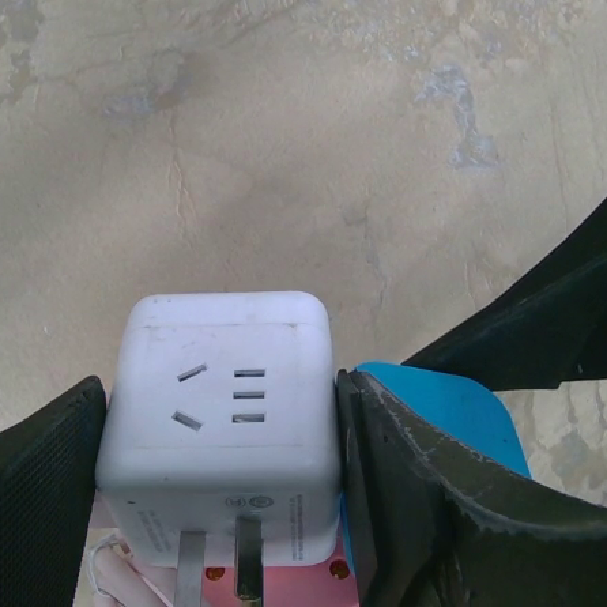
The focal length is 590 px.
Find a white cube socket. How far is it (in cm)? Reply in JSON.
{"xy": [218, 443], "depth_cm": 13.1}
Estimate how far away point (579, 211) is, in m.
0.32
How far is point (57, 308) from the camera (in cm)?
24.3
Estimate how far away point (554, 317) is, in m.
0.17
